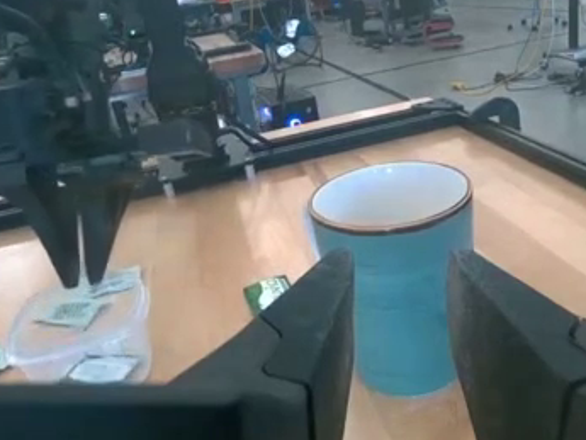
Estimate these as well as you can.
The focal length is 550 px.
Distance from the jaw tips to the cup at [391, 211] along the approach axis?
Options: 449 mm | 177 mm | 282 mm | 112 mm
177 mm
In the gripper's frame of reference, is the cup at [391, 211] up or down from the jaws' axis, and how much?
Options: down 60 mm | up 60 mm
down 60 mm
